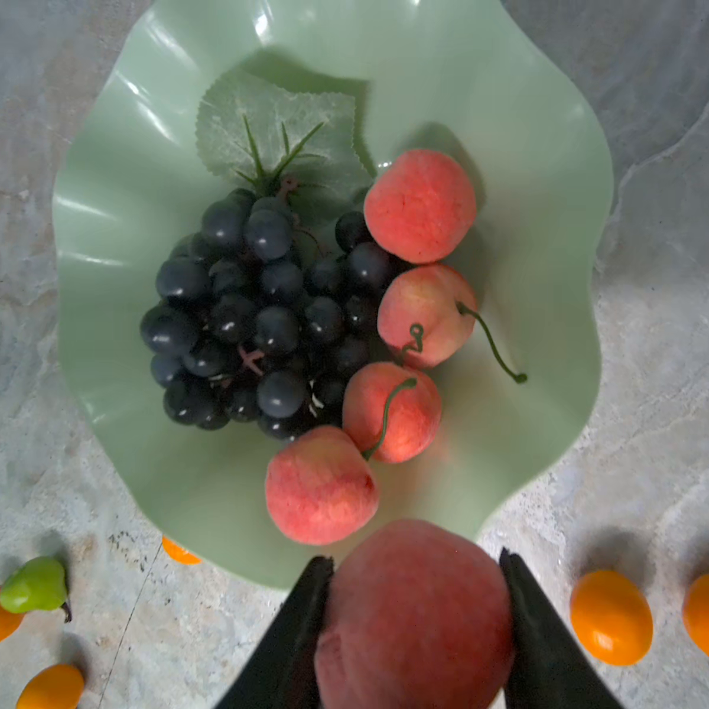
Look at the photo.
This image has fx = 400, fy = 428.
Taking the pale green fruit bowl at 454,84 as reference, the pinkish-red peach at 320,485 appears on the left side in the photo.
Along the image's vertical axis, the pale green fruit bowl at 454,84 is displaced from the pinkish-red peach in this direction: up.
